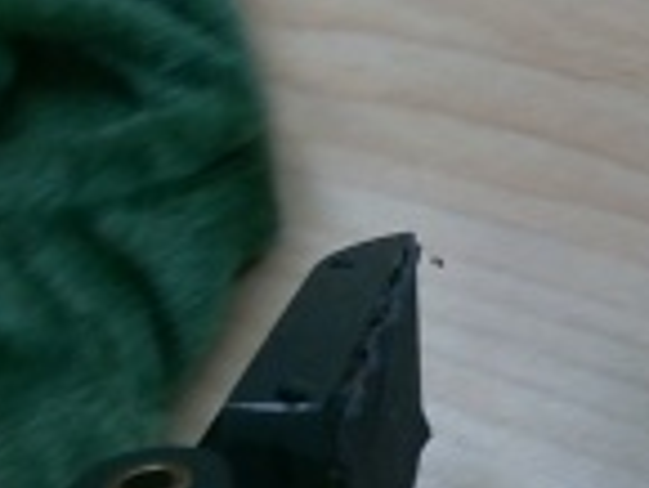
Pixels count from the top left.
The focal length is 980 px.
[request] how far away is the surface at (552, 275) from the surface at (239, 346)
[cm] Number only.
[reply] 4.6
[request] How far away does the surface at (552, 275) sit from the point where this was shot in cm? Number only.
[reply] 13.9
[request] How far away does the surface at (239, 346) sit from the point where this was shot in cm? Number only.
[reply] 14.6
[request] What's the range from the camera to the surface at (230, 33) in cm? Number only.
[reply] 16.3
